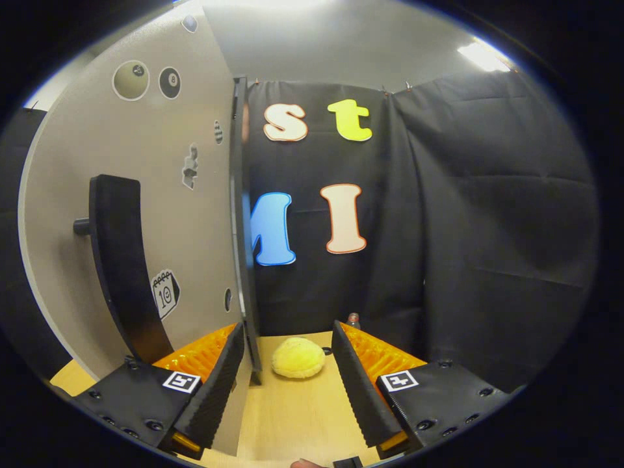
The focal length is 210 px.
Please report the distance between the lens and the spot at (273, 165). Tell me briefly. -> Approximately 29.2 inches.
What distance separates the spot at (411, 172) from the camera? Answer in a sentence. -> It's roughly 31.1 inches from the lens.
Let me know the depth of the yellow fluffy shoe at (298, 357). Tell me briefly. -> Looks like 19.5 inches.
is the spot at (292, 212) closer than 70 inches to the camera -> yes
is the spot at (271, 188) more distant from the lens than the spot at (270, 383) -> yes
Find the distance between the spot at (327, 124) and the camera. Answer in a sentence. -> I'd say 31.3 inches.
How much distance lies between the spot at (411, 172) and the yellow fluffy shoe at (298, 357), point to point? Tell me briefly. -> About 34.3 inches apart.
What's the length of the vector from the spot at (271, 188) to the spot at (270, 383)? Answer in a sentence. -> They're about 29.0 inches apart.
